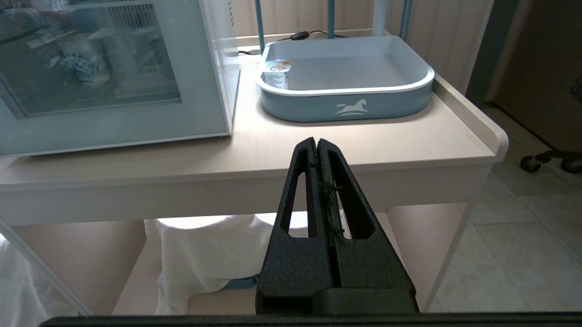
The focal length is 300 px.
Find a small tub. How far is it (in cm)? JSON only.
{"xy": [360, 77], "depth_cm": 69.3}
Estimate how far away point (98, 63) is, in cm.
41.1
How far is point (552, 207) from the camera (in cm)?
143.7
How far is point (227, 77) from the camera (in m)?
0.498
